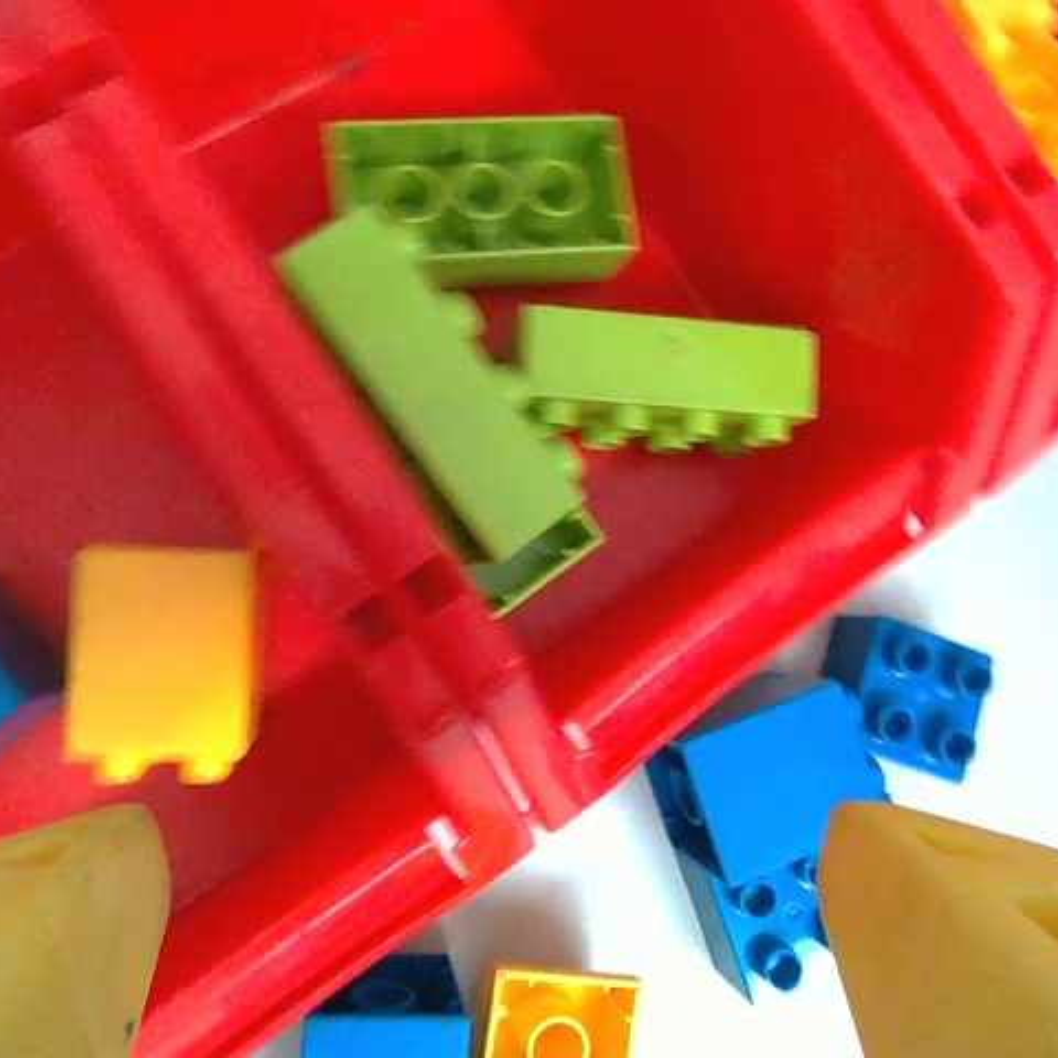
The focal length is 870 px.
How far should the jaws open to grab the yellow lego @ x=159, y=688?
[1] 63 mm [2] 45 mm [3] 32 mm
3
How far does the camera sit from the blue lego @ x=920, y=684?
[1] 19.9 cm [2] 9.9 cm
1
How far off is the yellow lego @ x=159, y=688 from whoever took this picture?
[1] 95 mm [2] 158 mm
2
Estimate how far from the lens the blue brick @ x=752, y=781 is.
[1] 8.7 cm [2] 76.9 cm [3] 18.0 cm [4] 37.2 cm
3
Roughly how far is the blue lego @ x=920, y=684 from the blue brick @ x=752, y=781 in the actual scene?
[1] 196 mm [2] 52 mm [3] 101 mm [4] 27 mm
2
